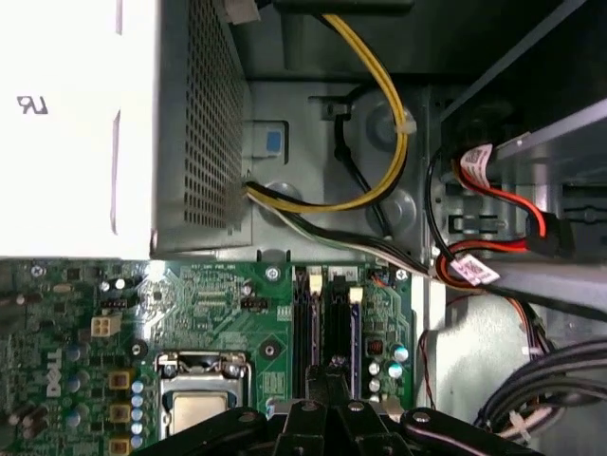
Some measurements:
The distance from the camera to the spot at [191, 352] minus the distance to the spot at [151, 126] comes out to 136mm.
Between the spot at [500, 88] and the spot at [374, 310], the one that lies farther from the camera is the spot at [374, 310].
The spot at [432, 267] and the spot at [191, 352] are 140mm apart.
The spot at [307, 148] sits 227mm from the camera.
